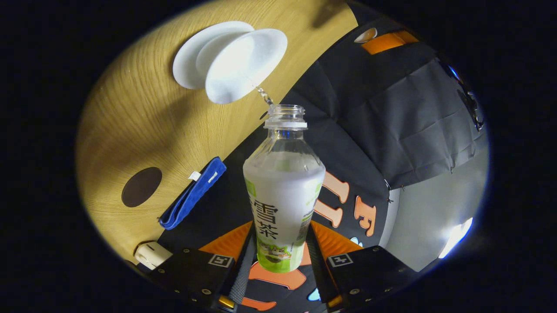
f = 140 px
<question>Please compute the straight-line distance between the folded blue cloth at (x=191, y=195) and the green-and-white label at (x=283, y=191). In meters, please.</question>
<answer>They're about 0.394 m apart.</answer>
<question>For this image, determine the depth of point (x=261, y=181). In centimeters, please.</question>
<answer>I'd estimate 8.1 cm.</answer>
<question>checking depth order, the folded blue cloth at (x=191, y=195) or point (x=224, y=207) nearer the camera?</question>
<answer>Should be the folded blue cloth at (x=191, y=195).</answer>
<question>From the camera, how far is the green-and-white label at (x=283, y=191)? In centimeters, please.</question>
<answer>Roughly 8.0 cm.</answer>
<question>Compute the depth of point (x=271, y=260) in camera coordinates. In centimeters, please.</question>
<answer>Maybe 11.6 cm.</answer>
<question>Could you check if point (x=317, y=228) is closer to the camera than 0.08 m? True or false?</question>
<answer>False.</answer>
